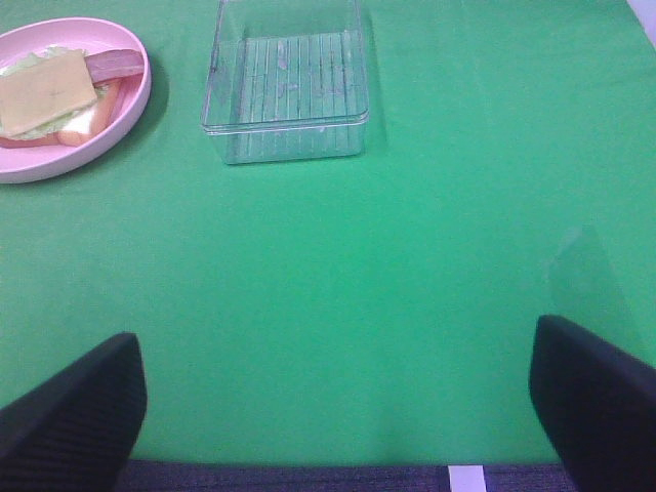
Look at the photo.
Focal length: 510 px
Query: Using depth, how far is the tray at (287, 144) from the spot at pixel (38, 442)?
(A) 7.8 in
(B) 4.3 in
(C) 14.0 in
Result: (C)
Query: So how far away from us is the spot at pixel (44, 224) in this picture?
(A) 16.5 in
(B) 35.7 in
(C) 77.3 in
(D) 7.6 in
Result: (A)
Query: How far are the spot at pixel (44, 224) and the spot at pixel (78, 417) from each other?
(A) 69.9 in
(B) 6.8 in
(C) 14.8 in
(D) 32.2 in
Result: (C)
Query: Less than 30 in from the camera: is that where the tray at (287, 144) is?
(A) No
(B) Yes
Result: (B)
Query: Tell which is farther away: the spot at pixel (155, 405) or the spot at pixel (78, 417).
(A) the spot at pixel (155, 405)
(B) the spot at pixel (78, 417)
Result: (A)
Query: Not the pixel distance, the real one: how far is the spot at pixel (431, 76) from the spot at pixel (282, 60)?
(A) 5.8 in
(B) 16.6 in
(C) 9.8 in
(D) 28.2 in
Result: (A)
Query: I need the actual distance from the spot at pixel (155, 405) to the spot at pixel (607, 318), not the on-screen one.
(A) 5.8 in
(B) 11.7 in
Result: (B)
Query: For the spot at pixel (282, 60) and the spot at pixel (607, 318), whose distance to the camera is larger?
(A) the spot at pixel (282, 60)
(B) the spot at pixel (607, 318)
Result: (A)
